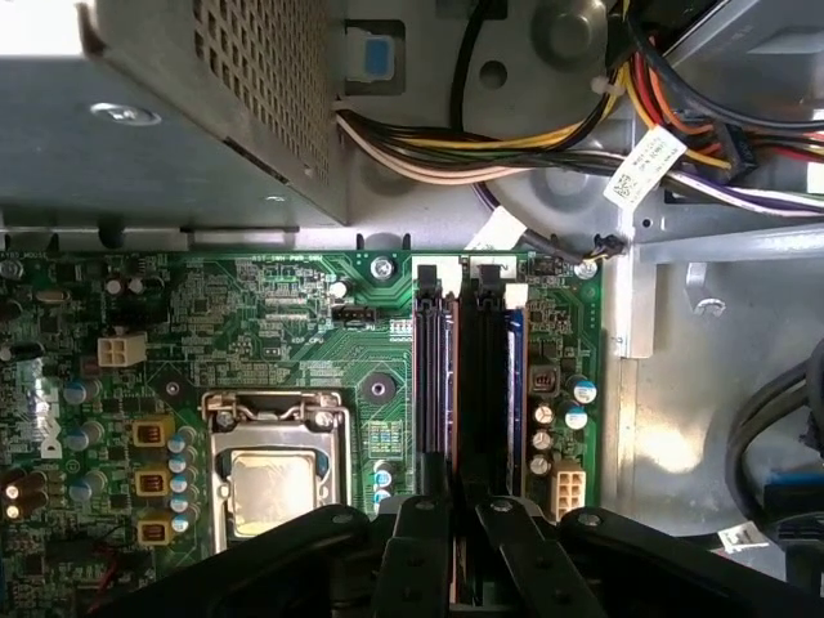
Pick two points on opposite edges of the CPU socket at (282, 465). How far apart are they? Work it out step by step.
Actual span ≈ 5.0 cm
Opposite edges: (211, 472), (350, 459)
Span in pixels = sqrt((350 - 211)^2 + (472 - 459)^2) = 140 px
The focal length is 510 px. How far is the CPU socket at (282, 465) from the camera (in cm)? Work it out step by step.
Depth = focal length * actual span / span in pixels = 510 * 5.0 / 140 = 18.2 cm
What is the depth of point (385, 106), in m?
0.18
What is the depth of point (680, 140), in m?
0.15
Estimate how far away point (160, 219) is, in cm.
16.0
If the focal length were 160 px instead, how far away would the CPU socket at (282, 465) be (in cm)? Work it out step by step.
Depth = focal length * actual span / span in pixels = 160 * 5.0 / 140 = 5.7 cm
